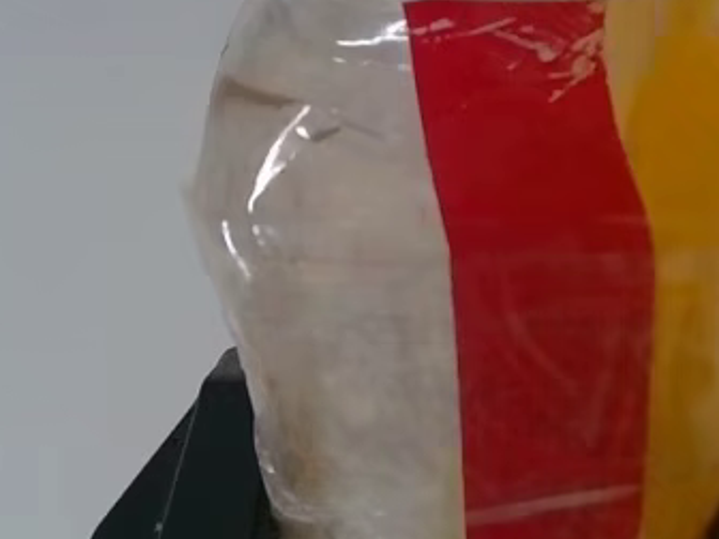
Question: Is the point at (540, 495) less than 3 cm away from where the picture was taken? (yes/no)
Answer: No.

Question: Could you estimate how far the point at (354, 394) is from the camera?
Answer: About 6.2 cm.

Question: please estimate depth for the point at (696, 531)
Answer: About 6.5 cm.

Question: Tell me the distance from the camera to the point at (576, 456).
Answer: About 6.1 cm.

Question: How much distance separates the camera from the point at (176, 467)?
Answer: About 6.9 cm.

